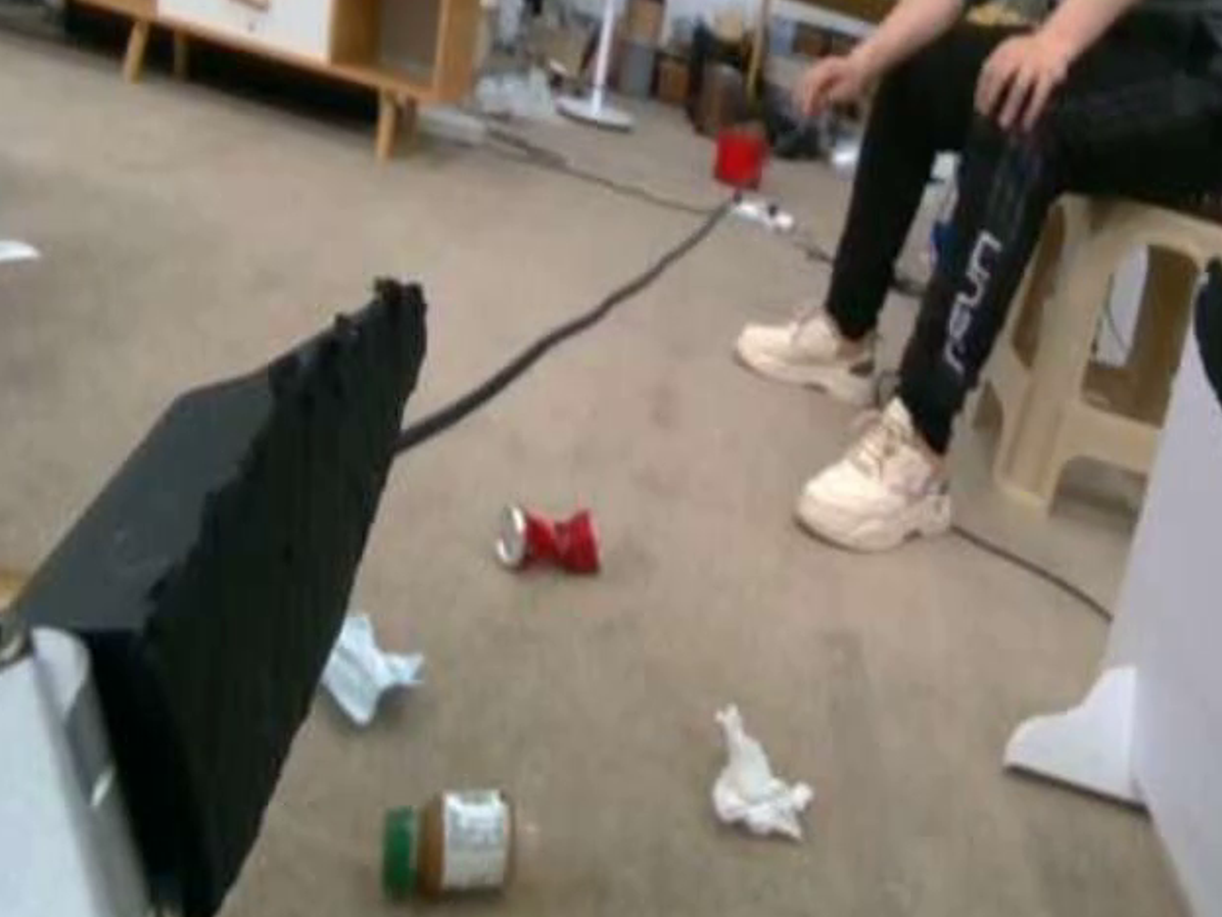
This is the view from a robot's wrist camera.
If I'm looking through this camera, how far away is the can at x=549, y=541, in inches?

42.2 in.

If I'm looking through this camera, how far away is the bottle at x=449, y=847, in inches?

26.4 in.

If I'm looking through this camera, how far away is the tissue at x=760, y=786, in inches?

33.0 in.

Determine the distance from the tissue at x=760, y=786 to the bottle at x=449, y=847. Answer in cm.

roughly 28.1 cm

